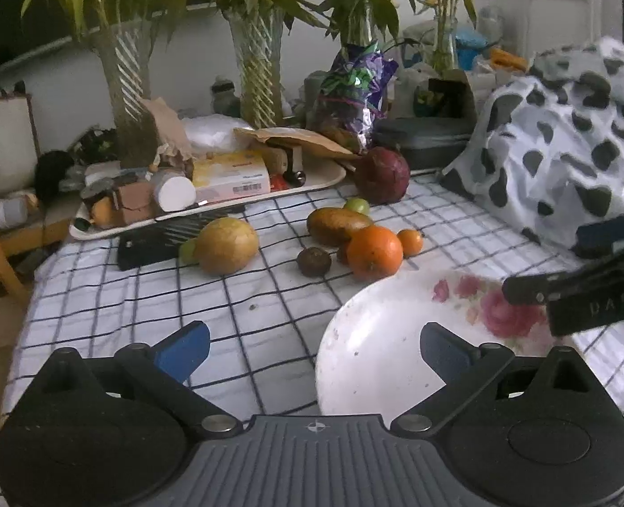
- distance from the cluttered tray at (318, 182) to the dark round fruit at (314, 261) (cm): 21.6
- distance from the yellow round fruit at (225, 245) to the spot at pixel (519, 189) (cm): 39.0
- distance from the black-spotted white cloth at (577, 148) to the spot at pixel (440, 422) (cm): 58.9
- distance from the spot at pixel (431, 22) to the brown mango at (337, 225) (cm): 113.0
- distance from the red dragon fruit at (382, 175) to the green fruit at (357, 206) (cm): 5.7
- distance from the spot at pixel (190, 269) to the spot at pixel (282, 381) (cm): 17.2
